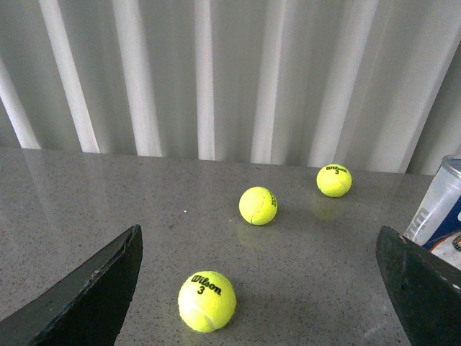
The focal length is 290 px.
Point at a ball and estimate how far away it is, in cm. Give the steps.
Pixel: (207, 301)
Edges: (207, 271), (207, 332)
Size in pixels = 332 - 271 = 61 px
Real size ≈ 6.6 cm
Depth = focal length * real size / size in pixels = 290 * 6.6 / 61 = 31.4 cm
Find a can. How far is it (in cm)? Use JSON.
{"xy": [441, 213], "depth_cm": 32.0}
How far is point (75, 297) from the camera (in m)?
0.066
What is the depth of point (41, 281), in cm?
39.1
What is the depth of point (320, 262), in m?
0.450
